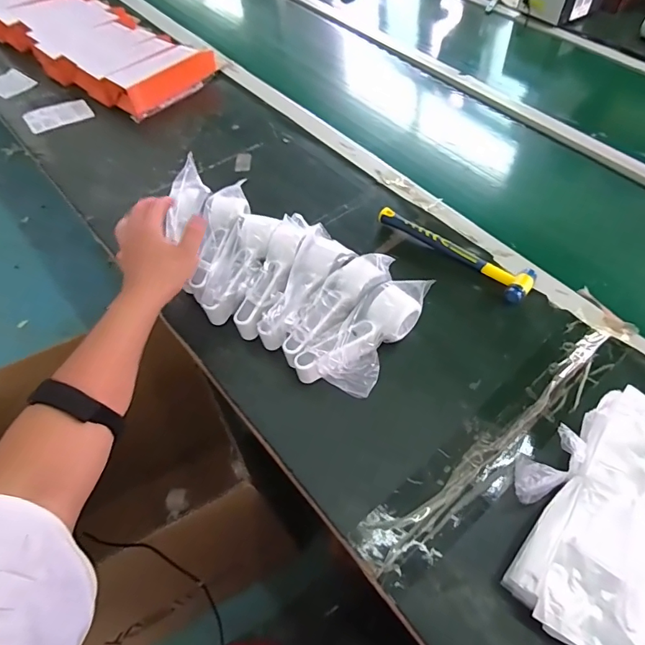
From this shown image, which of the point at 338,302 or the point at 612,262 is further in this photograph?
the point at 612,262

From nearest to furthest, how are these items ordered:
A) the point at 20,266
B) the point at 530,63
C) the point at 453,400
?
the point at 453,400, the point at 530,63, the point at 20,266

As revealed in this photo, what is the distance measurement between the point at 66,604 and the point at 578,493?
416 mm

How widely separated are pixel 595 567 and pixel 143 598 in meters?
0.806

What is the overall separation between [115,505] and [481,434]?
95.3 centimetres

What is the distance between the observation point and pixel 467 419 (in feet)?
1.589

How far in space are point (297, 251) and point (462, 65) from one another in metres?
1.667

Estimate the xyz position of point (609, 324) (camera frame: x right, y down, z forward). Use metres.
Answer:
(0.379, 0.004, 0.539)

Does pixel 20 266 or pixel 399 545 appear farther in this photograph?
pixel 20 266

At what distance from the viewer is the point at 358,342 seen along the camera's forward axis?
0.510 meters

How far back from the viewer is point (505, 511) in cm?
42.0

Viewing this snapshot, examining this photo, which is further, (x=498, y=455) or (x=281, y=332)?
(x=281, y=332)

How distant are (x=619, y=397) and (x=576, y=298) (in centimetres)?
19.0

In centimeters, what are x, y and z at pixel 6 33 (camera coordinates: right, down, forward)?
(-66.1, -61.2, 103.5)

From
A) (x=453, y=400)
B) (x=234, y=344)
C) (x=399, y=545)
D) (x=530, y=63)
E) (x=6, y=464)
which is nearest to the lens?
(x=6, y=464)

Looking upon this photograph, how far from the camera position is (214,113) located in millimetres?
899

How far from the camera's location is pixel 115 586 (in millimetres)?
819

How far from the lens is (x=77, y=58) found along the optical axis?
0.925 m

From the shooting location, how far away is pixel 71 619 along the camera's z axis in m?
0.309

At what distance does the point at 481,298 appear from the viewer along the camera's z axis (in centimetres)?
57.6

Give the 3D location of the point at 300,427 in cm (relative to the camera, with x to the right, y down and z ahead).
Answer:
(-2.2, 12.2, 50.8)

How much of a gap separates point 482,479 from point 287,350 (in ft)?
0.845

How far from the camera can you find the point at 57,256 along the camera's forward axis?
1.736 metres
